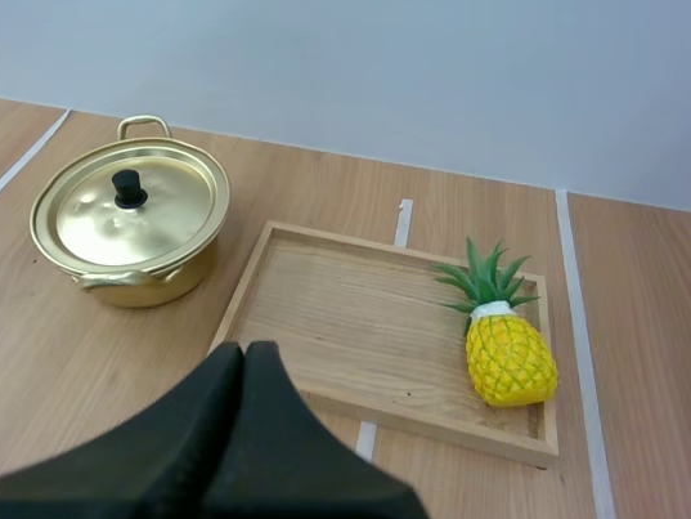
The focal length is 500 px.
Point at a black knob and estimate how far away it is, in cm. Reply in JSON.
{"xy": [129, 197], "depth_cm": 42.0}
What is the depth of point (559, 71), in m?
0.46
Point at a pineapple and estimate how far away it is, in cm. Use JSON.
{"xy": [512, 368], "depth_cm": 34.0}
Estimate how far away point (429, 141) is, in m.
0.55
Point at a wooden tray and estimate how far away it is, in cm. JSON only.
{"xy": [372, 349], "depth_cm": 40.9}
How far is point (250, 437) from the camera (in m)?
0.07
